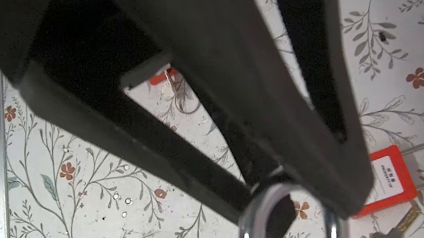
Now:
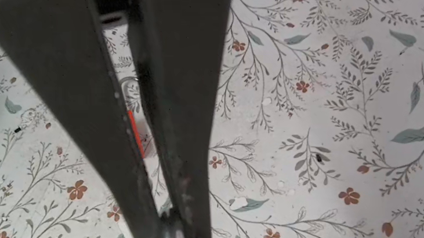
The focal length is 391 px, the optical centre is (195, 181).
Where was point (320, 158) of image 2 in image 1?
[384, 37]
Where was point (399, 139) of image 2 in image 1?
out of view
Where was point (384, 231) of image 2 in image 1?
out of view
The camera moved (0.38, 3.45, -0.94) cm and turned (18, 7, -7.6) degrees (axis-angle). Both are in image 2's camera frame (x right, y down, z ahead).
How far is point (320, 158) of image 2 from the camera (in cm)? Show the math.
Match in image 1: (384, 37)
Lens distortion: small, but non-square pixels can throw off triangulation
Depth ≈ 36.6 cm
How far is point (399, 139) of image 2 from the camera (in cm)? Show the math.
Match in image 1: out of view, so can't triangulate
Depth ≈ 37.0 cm
